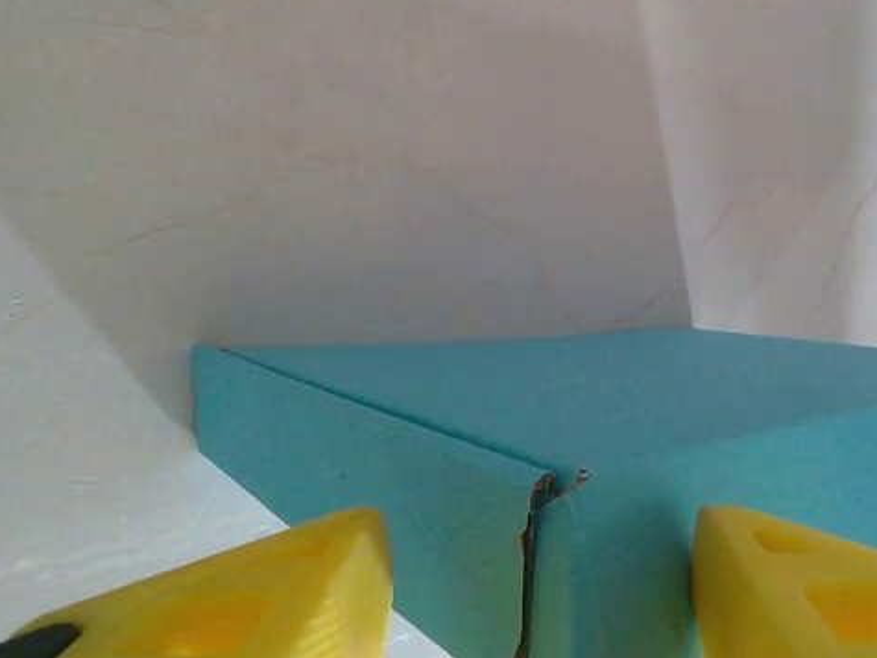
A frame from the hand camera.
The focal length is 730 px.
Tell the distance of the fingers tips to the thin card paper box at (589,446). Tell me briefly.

The gap is 1.6cm.

